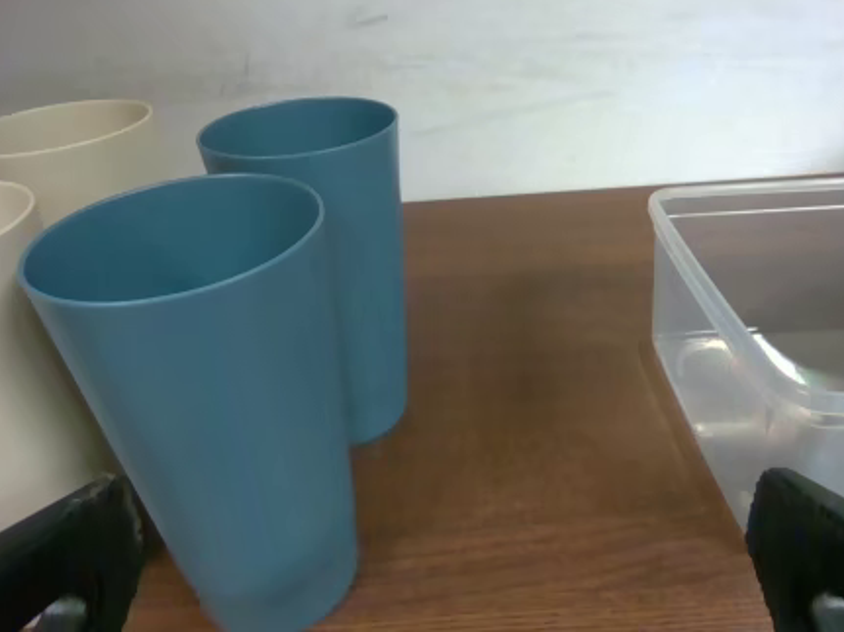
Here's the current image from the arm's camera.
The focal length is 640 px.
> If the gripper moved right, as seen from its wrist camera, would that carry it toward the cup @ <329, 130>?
No
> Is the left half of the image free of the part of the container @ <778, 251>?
Yes
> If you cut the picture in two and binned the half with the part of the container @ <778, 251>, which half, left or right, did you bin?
Right
